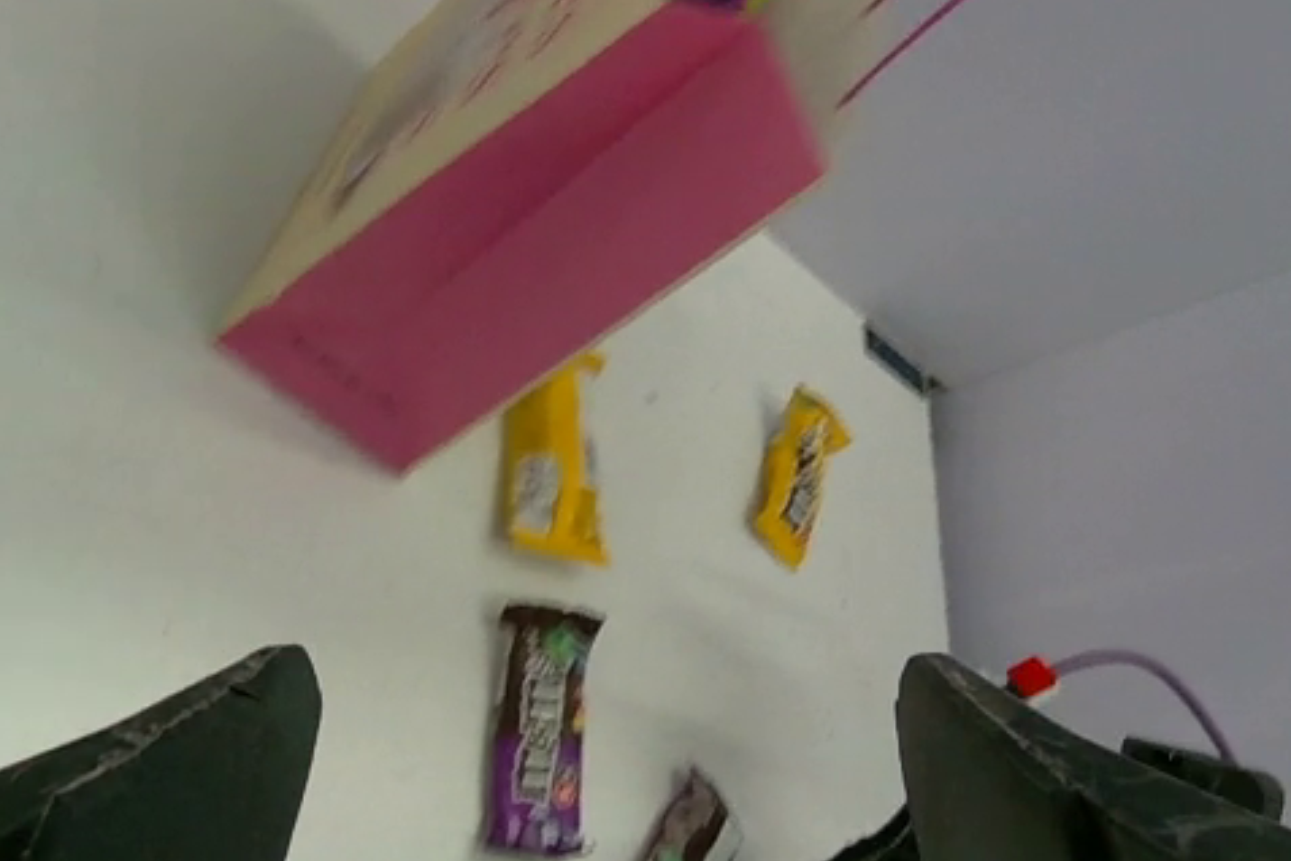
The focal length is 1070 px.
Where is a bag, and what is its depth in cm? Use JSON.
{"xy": [580, 131], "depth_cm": 34.7}
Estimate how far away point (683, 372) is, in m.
0.724
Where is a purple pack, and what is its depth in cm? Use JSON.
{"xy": [537, 721], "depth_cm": 52.3}
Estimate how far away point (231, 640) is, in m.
0.435
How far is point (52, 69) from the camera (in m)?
0.438
